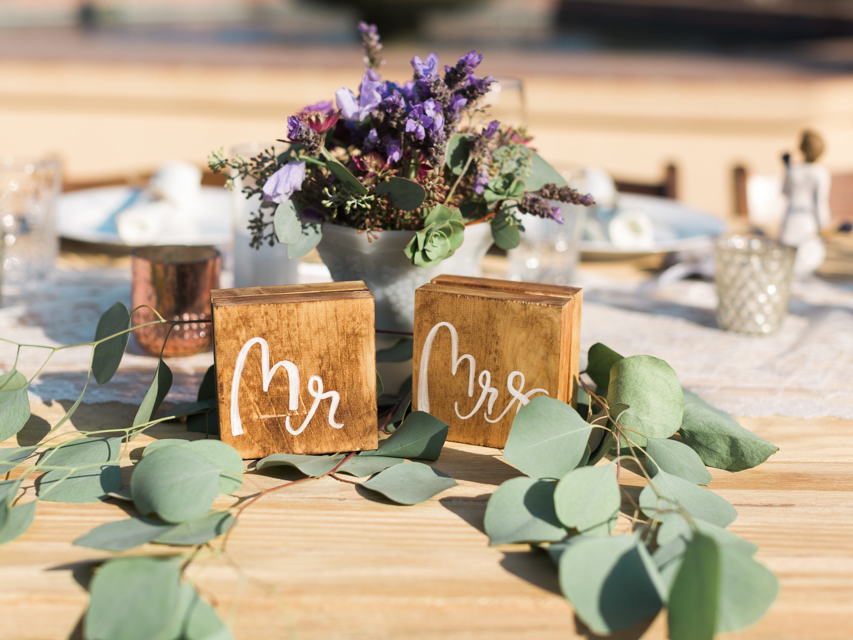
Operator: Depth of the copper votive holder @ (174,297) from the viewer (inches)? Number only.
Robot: 36.3
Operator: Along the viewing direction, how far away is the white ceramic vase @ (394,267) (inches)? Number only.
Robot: 32.7
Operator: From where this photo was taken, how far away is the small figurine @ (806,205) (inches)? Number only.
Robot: 45.9
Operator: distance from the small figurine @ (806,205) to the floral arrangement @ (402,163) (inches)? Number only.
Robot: 21.3
